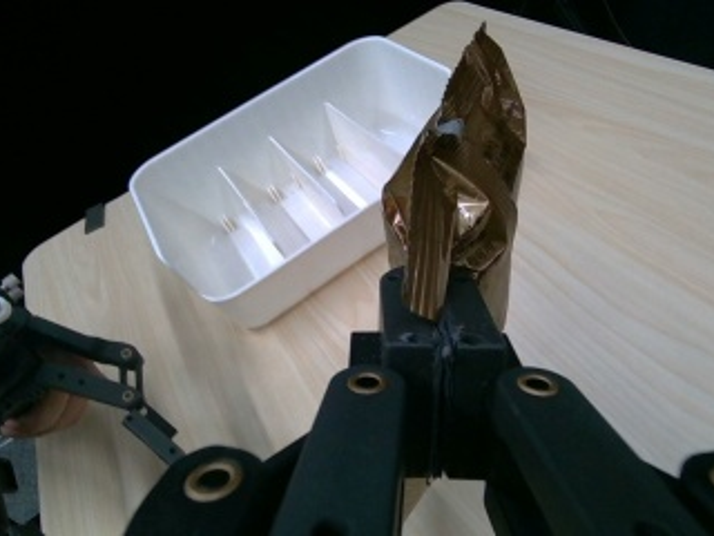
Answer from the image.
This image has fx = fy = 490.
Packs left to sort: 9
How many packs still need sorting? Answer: There are 9 packs left to sort.
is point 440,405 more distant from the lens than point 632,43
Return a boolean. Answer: False
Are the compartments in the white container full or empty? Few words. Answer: They look empty
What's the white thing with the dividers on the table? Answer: It's a white plastic bin split into compartments.
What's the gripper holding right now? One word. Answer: Packet
